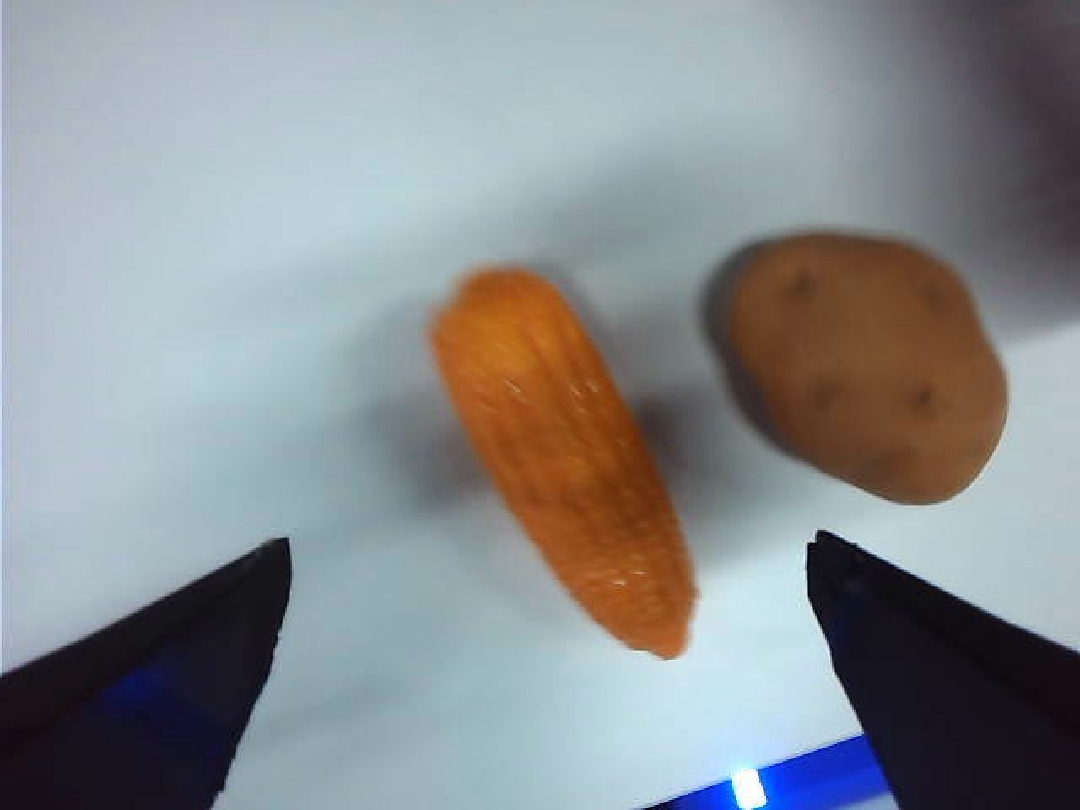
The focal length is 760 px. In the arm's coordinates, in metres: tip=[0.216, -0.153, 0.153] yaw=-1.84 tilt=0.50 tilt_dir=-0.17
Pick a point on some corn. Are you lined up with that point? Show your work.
Corn: at (566, 461)
Going straight down, the gripper lands at: (570, 543)
Offset right in the image ~ -0.001 m
Offset up in the image ~ 0.023 m
Image right, in the arm's axes = (cos(yaw), sin(yaw)) = (cos(-1.84), sin(-1.84)) = (-0.266, -0.964)
Image up, in the arm's axes = (-sin(yaw), cos(yaw)) = (0.964, -0.266)
Move = offset right * image right + offset up * image up = -0.001 * (-0.266, -0.964) + 0.023 * (0.964, -0.266) = (0.022, -0.005) m
New position = tip + move = (0.216, -0.153) + (0.022, -0.005) = (0.238, -0.158) m
Distance to move = sqrt(0.022**2 + (-0.005)**2) = 0.023 m
Lined up (within 0.02 m)? 0.023 >= 0.02, so no
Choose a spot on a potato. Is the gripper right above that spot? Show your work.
Potato: at (864, 363)
Going straight down, the gripper lands at: (570, 543)
Offset right in the image ~ 0.080 m
Offset up in the image ~ 0.048 m
Image right, in the arm's axes = (cos(yaw), sin(yaw)) = (cos(-1.84), sin(-1.84)) = (-0.266, -0.964)
Image up, in the arm's axes = (-sin(yaw), cos(yaw)) = (0.964, -0.266)
Move = offset right * image right + offset up * image up = 0.080 * (-0.266, -0.964) + 0.048 * (0.964, -0.266) = (0.025, -0.090) m
New position = tip + move = (0.216, -0.153) + (0.025, -0.090) = (0.241, -0.243) m
Distance to move = sqrt(0.025**2 + (-0.090)**2) = 0.093 m
Lined up (within 0.02 m)? 0.093 >= 0.02, so no
